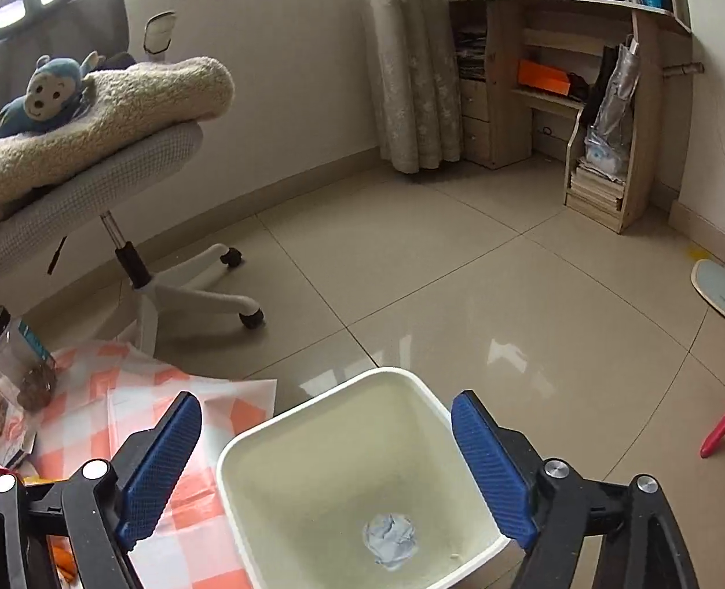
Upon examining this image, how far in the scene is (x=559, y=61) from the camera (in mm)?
1027

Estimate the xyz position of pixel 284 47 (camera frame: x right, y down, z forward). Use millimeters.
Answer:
(-260, -899, 1049)

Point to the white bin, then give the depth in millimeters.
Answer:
(247, 480), 325 millimeters

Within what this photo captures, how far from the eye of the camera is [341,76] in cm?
121.0

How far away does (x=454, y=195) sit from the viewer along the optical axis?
1195mm

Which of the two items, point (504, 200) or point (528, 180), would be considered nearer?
point (504, 200)

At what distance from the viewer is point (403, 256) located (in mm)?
968

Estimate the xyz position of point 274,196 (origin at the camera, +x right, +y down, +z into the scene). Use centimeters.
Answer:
(-33.9, -38.6, 133.8)

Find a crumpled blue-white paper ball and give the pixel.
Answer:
(390,539)

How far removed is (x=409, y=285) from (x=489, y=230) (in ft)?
1.128

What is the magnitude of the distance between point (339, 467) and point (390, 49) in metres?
1.179

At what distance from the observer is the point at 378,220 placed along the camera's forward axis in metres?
1.130

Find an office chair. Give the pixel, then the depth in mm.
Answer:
(96, 168), 413 mm

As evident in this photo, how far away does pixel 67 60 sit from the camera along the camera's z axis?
1.128 feet

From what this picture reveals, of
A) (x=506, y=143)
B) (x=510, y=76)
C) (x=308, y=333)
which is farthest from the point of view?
(x=506, y=143)

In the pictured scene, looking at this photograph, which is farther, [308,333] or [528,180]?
[528,180]

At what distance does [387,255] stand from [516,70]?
3.161 feet

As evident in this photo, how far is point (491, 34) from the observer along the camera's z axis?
38.89 inches

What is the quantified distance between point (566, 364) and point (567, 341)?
0.063 metres

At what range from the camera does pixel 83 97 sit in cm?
43.1
